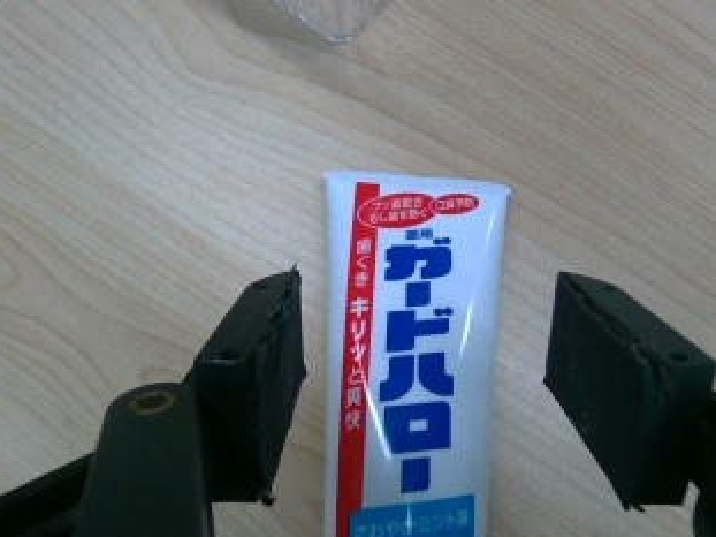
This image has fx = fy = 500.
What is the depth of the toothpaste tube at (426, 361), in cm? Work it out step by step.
True size ≈ 4.6 cm
Opposite edges: (330, 361), (493, 361)
Apparent size = 493 − 330 = 163 px
Distance = focal length × true size / apparent size = 500 × 4.6 / 163 = 14.1 cm
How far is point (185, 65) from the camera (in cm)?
18.1
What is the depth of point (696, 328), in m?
0.17
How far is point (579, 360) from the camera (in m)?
0.09
